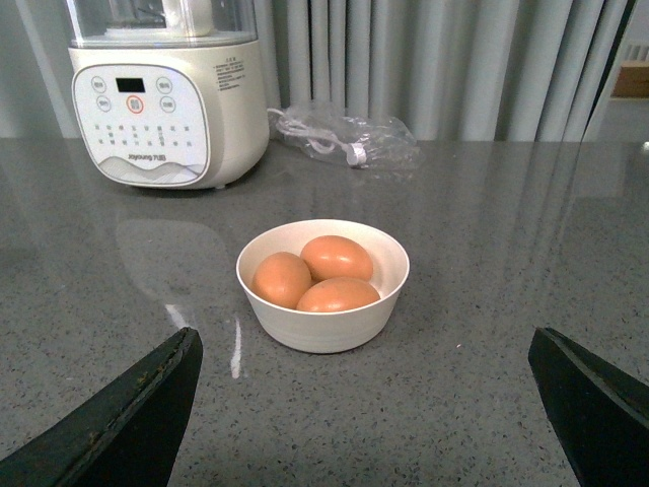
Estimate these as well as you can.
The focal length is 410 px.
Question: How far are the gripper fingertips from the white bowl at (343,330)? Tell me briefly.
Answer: My estimate: 143 millimetres.

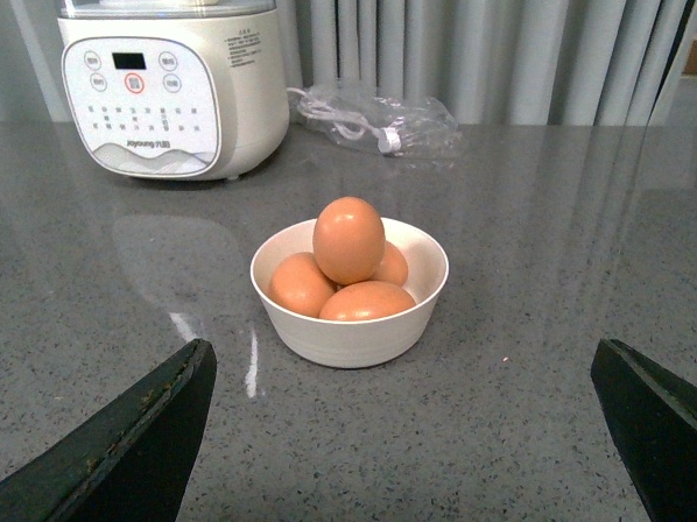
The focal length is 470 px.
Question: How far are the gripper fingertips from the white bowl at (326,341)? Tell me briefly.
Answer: My estimate: 146 millimetres.

